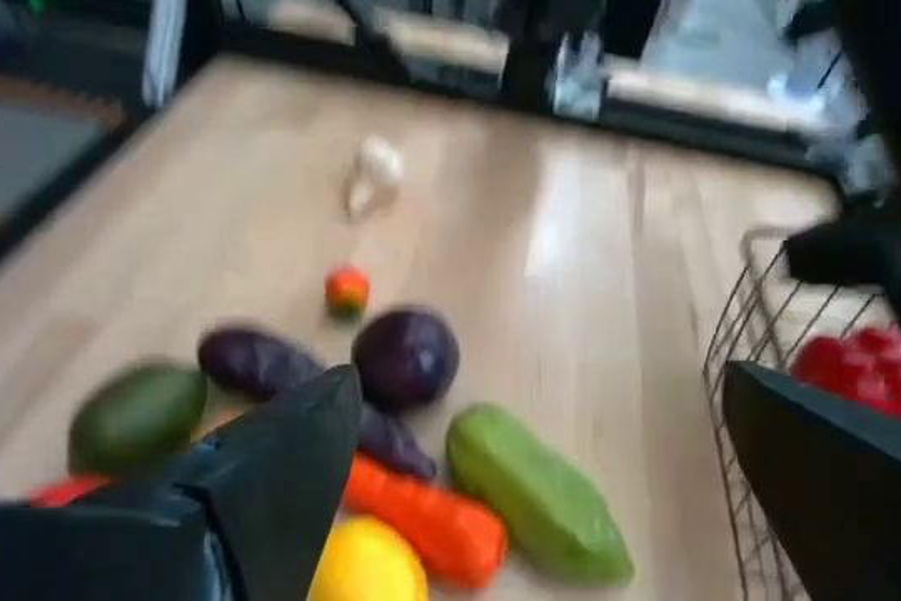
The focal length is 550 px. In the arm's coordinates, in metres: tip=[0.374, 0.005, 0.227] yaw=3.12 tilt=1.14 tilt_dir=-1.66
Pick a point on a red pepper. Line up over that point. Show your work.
Red pepper: at (861, 376)
Going straight down, the gripper lands: below the image
Gap right in the image ≈ 0.265 m
Gap up in the image ≈ 0.151 m
Image right, in the arm's axes = (cos(yaw), sin(yaw)) = (cos(3.12), sin(3.12)) = (-1.000, 0.022)
Image up, in the arm's axes = (-sin(yaw), cos(yaw)) = (-0.022, -1.000)
Move = gap right * image right + gap up * image up = 0.265 * (-1.000, 0.022) + 0.151 * (-0.022, -1.000) = (-0.268, -0.145) m
Goal = tip + move = (0.374, 0.005) + (-0.268, -0.145) = (0.106, -0.140) m
Length of the move = sqrt((-0.268)^2 + (-0.145)^2) = 0.305 m
Lined up to begin with (within 0.02 m)? 0.305 >= 0.02, so no
